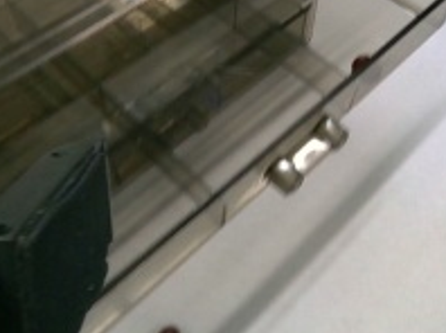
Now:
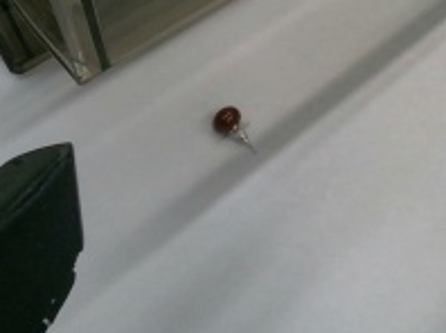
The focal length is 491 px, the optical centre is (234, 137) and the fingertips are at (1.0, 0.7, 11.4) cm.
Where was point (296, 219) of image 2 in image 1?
out of view
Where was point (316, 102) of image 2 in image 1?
[249, 307]
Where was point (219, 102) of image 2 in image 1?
[163, 315]
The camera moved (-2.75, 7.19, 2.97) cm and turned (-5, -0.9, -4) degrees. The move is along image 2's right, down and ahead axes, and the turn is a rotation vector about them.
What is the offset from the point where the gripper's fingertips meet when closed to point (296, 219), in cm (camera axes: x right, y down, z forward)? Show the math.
In image 1: out of view, so can't triangulate
Estimated depth ~ 17.2 cm
Right of the camera = (x - centre x) * depth / focal length = (296 - 234) * 17.2 / 491 = 2.2 cm
Down from the camera = (y - centre y) * depth / focal length = (219 - 137) * 17.2 / 491 = 2.9 cm
Offset = (right, down, depth) - fingertips = (2.2, 2.9, 17.2) - (1.0, 0.7, 11.4) = (1.2, 2.2, 5.8) cm
Is that point where the fingertips would close? no
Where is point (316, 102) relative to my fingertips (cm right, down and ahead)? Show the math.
In image 1: (249, 307)
Lens distortion: small
Corrected for the turn = (249, 307) rotated by (5, 0.9, 4) degrees = (246, 261)
Disparity in y = 261 - 102 = 159 px
Pixels from centre = 261 - 137 = 124 px
Depth = (focal length * move down - pixels from centre * move ahead) / disparity = (491 * 7.19 - 124 * 2.97) / 159 = (3530.29 - 368.28) / 159 = 3162.01 / 159 = 19.9 cm
Right of the camera = (x - centre x) * depth / focal length = (316 - 234) * 19.9 / 491 = 3.3 cm
Down from the camera = (y - centre y) * depth / focal length = (102 - 137) * 19.9 / 491 = -1.4 cm
Offset = (right, down, depth) - fingertips = (3.3, -1.4, 19.9) - (1.0, 0.7, 11.4) = (2.3, -2.1, 8.5) cm
Is that point where the fingertips would close? no
